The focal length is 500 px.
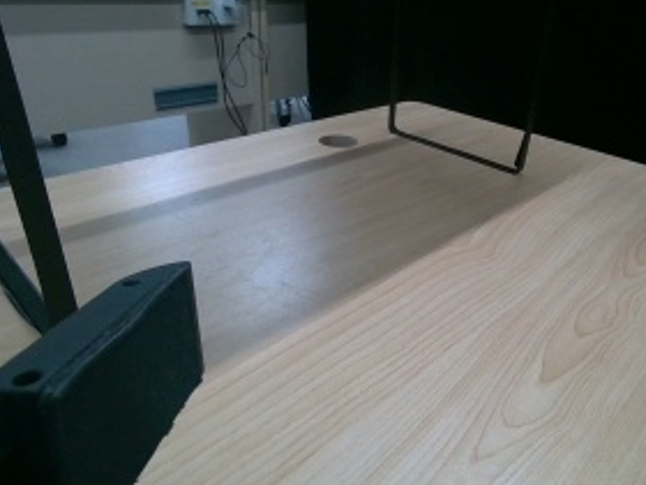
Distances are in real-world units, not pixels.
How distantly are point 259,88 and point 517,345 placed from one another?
1675mm

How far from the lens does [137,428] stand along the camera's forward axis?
7.5 cm

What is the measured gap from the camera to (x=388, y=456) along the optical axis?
0.25 metres

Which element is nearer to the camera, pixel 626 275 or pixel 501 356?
pixel 501 356

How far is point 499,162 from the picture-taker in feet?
2.14

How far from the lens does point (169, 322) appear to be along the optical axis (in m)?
0.08

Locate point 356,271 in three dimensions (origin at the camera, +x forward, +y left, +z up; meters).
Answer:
(0.407, -0.028, -0.023)

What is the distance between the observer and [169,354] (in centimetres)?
8.3

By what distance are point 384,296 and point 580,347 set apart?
0.14m

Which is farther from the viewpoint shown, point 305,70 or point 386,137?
point 305,70

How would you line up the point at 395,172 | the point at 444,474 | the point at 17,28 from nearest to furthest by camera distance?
the point at 444,474, the point at 395,172, the point at 17,28

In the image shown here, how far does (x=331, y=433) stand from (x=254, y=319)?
0.11 meters

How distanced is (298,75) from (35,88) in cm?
85.0

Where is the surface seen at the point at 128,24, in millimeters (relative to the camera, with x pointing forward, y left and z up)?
(1549, 567, 642)

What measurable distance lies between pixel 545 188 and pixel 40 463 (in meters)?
0.61

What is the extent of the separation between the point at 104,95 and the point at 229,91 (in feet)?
1.32

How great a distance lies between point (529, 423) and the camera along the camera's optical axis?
0.874 feet

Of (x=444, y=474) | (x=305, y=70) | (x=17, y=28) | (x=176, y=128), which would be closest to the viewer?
(x=444, y=474)

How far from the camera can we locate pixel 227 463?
0.25 metres

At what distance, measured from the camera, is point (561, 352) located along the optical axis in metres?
0.32

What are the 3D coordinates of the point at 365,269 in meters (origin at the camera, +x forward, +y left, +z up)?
(0.409, -0.036, -0.022)

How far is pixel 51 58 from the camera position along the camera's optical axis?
147.3 centimetres

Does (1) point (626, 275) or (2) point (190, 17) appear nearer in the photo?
(1) point (626, 275)
